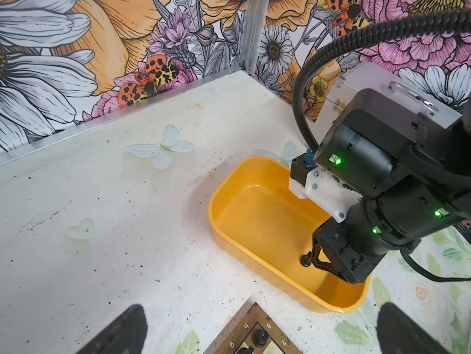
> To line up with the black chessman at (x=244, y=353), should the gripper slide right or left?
left
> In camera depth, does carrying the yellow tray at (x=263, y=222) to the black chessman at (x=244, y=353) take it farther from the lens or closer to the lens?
closer
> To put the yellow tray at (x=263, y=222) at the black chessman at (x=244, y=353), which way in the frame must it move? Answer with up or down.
down
